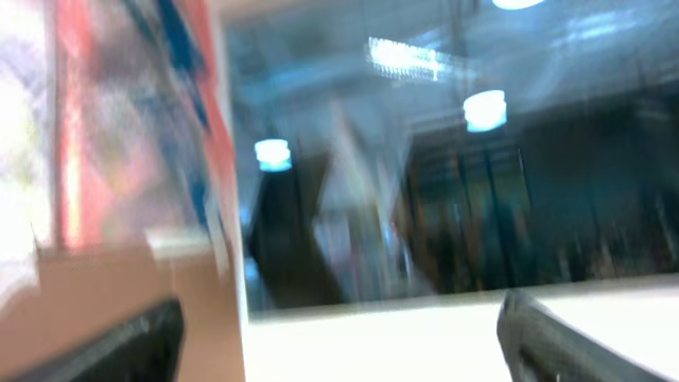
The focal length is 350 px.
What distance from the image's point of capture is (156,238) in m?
0.671

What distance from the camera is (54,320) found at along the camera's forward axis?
480 millimetres

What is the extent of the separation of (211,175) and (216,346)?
404 millimetres

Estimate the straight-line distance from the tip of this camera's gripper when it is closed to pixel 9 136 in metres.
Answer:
0.596

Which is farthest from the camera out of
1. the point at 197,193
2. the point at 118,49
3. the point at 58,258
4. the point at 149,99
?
the point at 197,193

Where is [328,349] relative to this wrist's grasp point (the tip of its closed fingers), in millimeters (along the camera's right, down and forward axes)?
(-31, 347, 731)

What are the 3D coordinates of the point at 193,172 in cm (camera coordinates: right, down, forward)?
(-34.6, -4.4, 80.4)

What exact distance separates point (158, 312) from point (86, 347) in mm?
17

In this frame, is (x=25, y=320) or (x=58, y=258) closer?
(x=25, y=320)

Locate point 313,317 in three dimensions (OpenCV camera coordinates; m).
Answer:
(-0.069, 0.313, 0.851)

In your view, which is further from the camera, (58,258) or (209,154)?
(209,154)

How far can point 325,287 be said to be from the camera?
0.923m

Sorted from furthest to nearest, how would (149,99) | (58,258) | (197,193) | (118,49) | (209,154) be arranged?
1. (209,154)
2. (197,193)
3. (149,99)
4. (118,49)
5. (58,258)

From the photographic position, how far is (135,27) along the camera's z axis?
27.92 inches

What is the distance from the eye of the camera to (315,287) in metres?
0.929

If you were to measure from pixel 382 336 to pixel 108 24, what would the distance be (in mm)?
861

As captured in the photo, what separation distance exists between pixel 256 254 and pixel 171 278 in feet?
1.052

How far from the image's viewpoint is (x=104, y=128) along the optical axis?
23.82 inches

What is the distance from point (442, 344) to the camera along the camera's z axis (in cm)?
75.8

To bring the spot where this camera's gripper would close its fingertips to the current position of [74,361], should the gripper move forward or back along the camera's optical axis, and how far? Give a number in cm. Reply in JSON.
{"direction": "back", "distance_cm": 3.7}

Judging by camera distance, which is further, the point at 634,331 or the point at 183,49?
the point at 183,49

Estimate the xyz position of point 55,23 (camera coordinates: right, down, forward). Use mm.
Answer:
(-466, -273, 556)

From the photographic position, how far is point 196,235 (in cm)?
77.8

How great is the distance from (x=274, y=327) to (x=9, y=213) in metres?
0.593

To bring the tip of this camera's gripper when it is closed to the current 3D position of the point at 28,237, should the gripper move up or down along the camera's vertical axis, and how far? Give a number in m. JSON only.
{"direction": "down", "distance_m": 0.029}

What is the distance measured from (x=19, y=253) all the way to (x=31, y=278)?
0.124 feet

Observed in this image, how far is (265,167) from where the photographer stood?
41.60 inches
